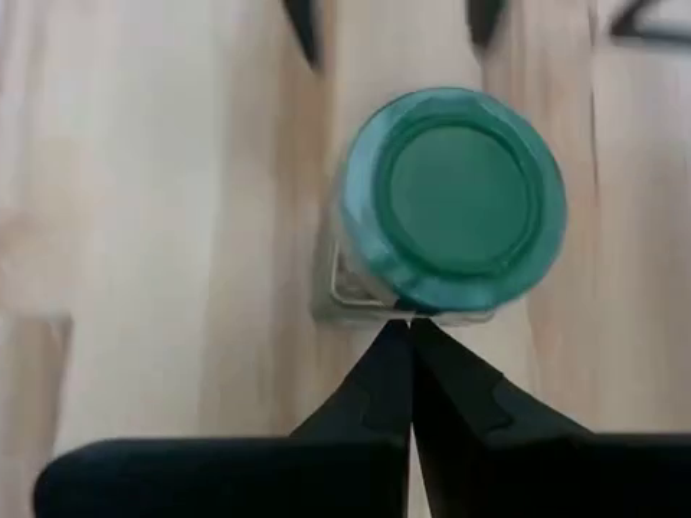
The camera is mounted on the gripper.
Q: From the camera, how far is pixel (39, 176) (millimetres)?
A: 184
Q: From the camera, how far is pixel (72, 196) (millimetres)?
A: 184
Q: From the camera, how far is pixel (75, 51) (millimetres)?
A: 195
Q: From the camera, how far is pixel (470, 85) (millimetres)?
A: 216
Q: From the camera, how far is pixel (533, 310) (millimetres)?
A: 201
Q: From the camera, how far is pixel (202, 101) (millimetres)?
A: 198
